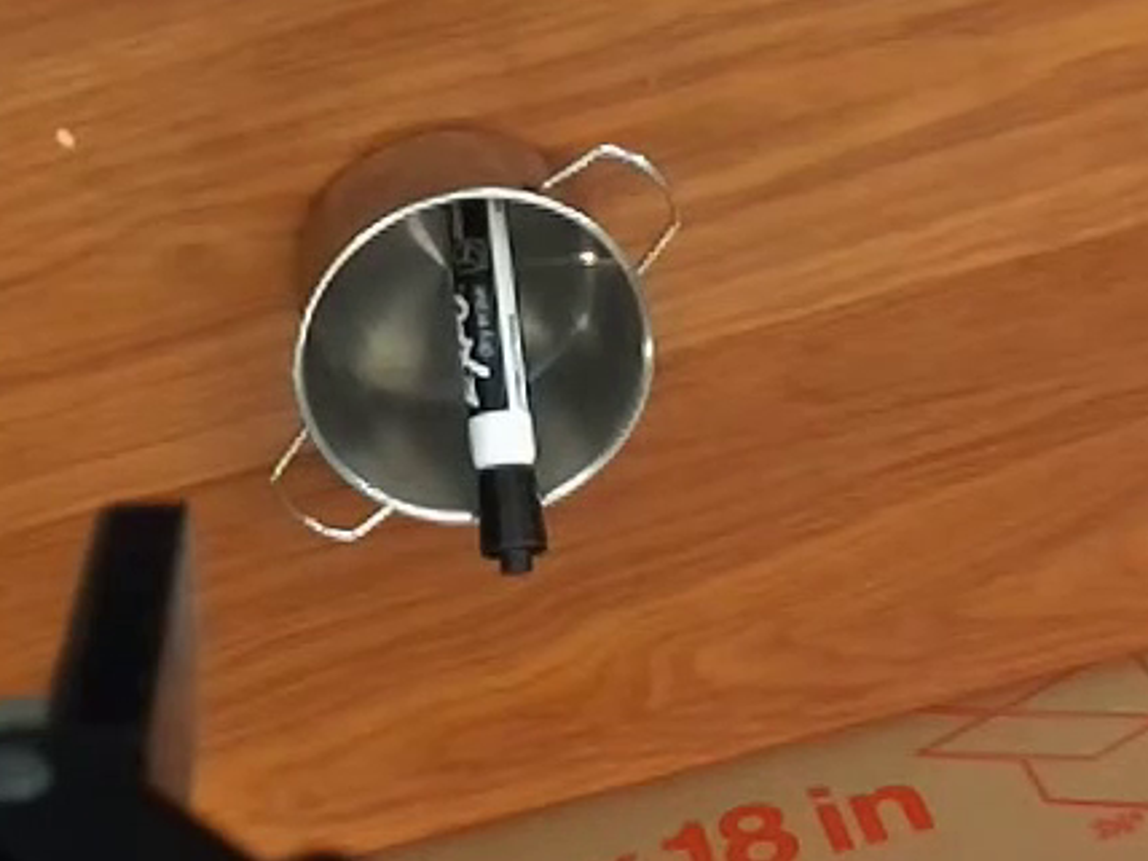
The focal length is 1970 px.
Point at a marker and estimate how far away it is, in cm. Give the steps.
Location: (470, 223)
Endpoints: (474, 200), (516, 571)
Size in the image = sqrt((516 - 474)^2 + (571 - 200)^2) = 373 px
True size ≈ 10.4 cm
Depth = focal length * true size / size in the image = 1970 * 10.4 / 373 = 54.9 cm
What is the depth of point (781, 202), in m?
0.587
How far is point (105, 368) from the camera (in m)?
0.596
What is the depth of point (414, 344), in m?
0.593
